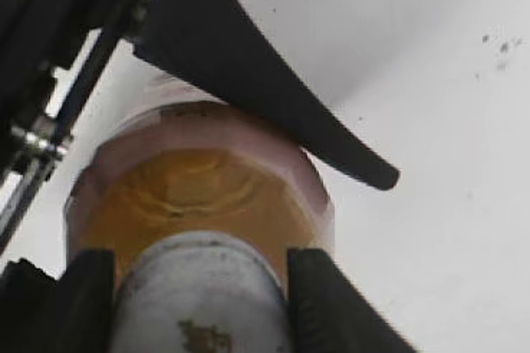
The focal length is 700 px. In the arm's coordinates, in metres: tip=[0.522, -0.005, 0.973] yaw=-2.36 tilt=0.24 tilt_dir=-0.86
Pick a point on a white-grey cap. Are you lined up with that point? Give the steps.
White-grey cap: pixel (200, 343)
Spot straight below the gripper: (203, 306)
Offset right in the image ~ -0.001 m
Offset up in the image ~ 0.003 m
Image right, in the arm's axes = (cos(yaw), sin(yaw)) = (cos(-2.36), sin(-2.36)) = (-0.710, -0.704)
Image up, in the arm's axes = (-sin(yaw), cos(yaw)) = (0.704, -0.710)
Move = offset right * image right + offset up * image up = -0.001 * (-0.710, -0.704) + 0.003 * (0.704, -0.710) = (0.003, -0.001) m
New position = tip + move = (0.522, -0.005) + (0.003, -0.001) = (0.525, -0.006) m
Distance to move = sqrt(0.003**2 + (-0.001)**2) = 0.003 m
Lined up (within 0.02 m)? 0.003 < 0.02, so yes
